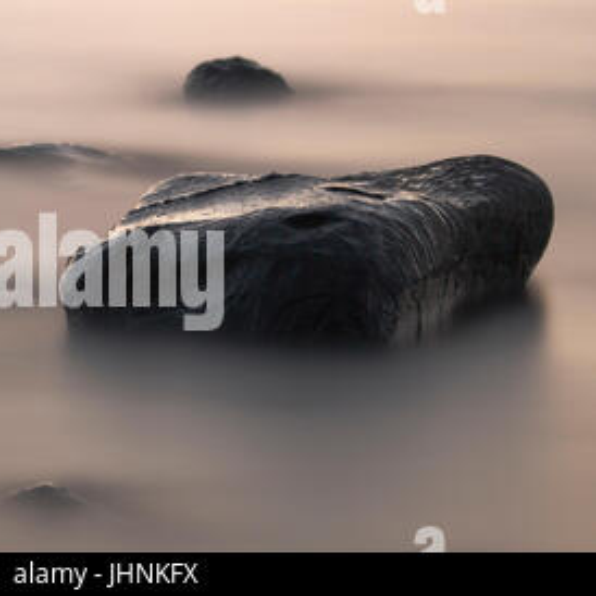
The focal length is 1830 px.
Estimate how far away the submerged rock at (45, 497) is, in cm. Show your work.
Edges: (8, 498), (81, 499)
Real size: about 18.2 cm
Apparent size = sqrt((81 - 8)^2 + (499 - 498)^2) = 73 px
Depth = focal length * real size / apparent size = 1830 * 18.2 / 73 = 456.2 cm
